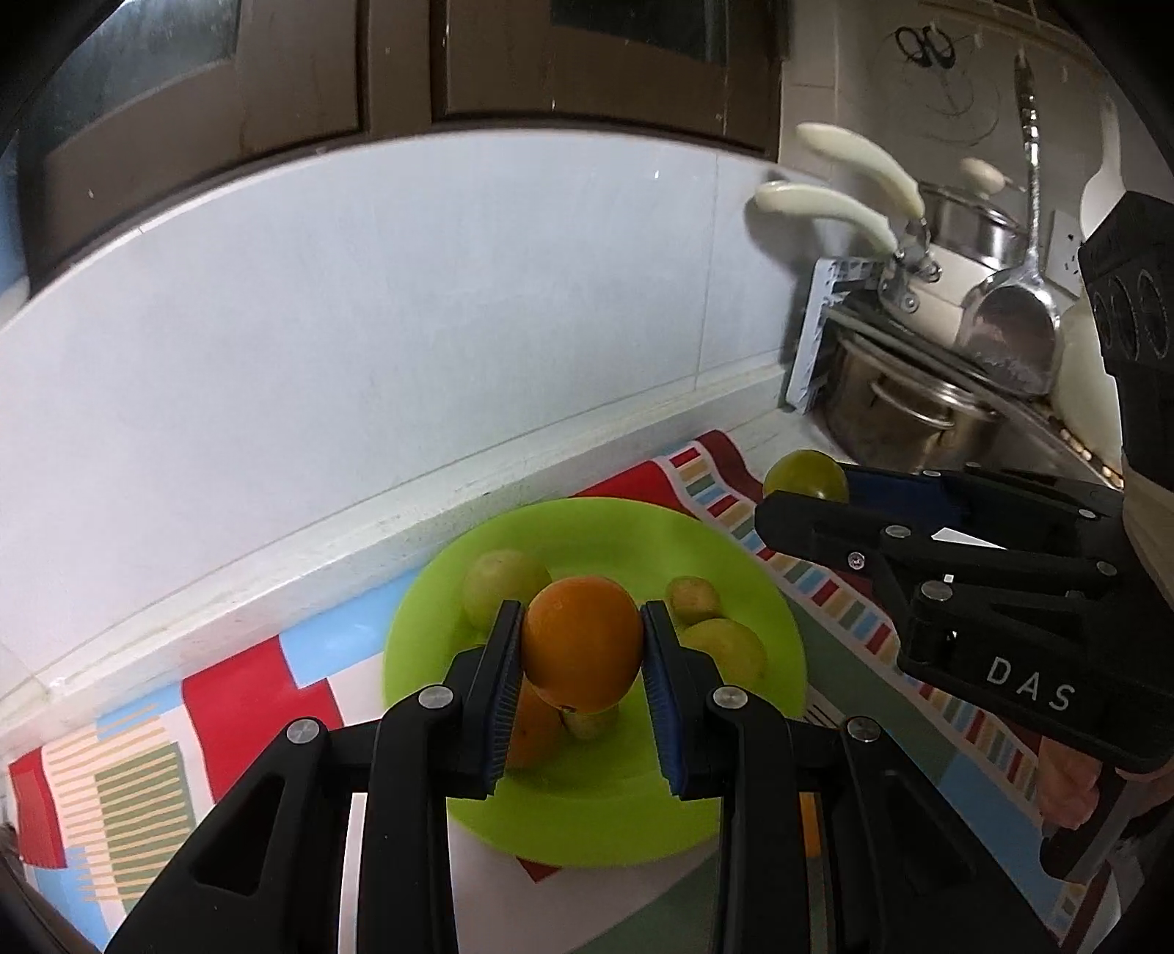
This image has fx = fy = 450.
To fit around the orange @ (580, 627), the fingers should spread 2.8 centimetres.
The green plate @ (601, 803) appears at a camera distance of 16.6 centimetres.
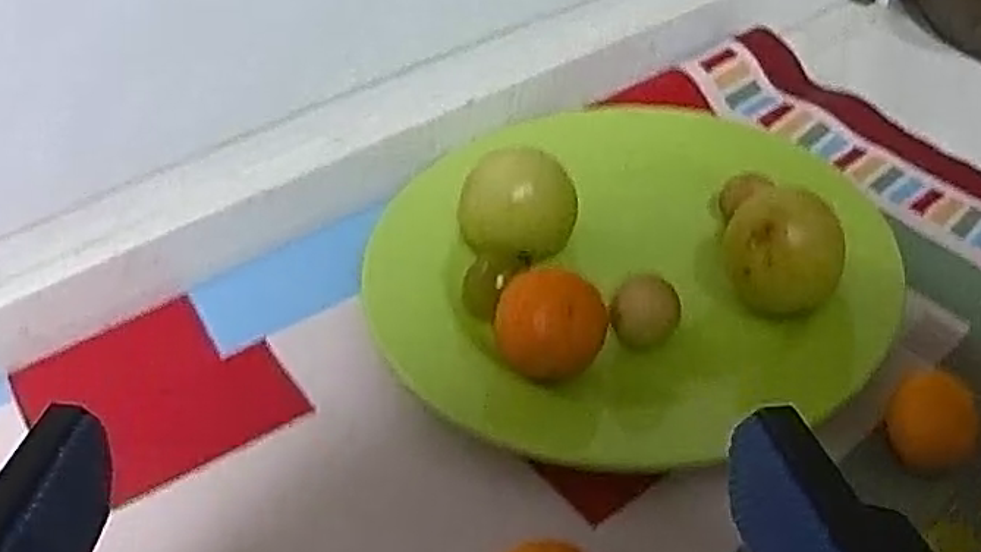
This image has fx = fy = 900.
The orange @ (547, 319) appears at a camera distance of 30.6 centimetres.
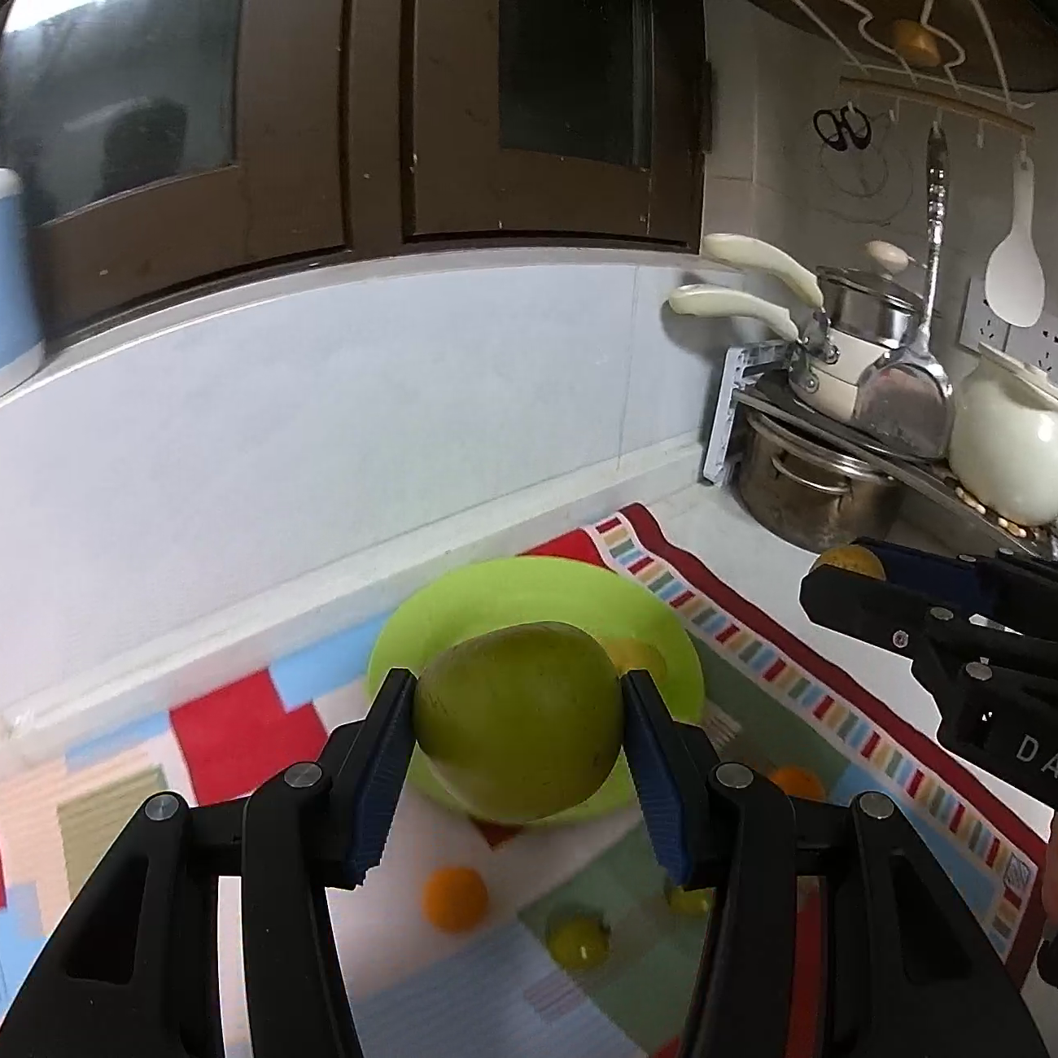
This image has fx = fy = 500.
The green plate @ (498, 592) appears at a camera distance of 38.2 centimetres.
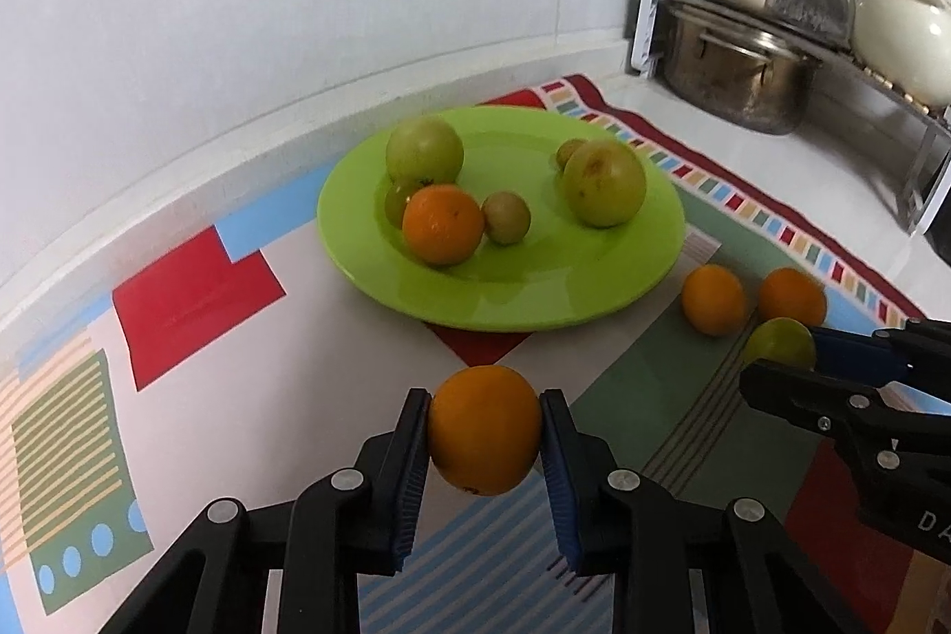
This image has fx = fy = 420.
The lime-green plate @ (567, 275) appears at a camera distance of 21.0 centimetres.
